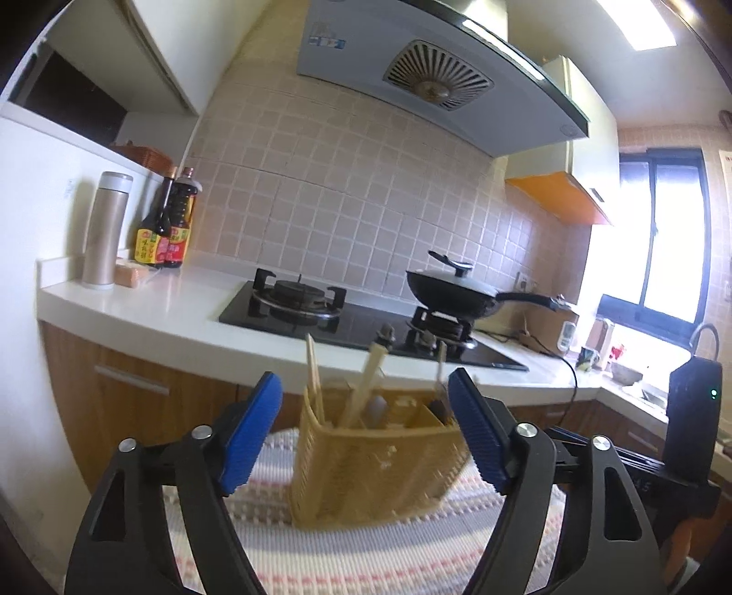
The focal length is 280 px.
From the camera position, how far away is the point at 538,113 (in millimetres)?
613

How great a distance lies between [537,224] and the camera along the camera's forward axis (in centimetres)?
118.2

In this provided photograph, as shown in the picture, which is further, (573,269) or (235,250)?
(573,269)

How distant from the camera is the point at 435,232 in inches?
40.70

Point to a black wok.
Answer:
(453, 293)

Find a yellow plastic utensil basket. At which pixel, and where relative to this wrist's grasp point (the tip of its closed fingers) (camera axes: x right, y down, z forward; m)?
(371,462), offset (0.005, 0.095, 0.072)

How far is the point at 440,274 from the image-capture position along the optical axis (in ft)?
2.525

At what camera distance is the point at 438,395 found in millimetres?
286

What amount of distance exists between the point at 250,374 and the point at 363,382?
0.188m

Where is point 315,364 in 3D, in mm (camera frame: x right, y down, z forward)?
(-46, 56, 251)

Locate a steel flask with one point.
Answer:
(105, 229)

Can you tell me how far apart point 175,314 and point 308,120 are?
0.793m

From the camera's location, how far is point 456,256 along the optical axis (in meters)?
1.084

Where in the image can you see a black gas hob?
(339, 316)

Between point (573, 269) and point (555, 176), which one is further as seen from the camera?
point (573, 269)

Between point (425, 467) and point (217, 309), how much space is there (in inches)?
16.54

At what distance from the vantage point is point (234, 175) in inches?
30.92

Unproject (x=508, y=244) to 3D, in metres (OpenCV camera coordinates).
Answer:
(0.649, -0.269, 1.148)

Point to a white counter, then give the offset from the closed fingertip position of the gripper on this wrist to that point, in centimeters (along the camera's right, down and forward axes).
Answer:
(160,307), offset (-33.3, -2.9, 23.8)

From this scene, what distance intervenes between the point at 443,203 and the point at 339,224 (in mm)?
419

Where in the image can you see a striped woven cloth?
[348,554]

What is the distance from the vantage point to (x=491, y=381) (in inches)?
19.14

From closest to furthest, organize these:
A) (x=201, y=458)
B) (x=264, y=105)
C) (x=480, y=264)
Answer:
(x=201, y=458)
(x=264, y=105)
(x=480, y=264)
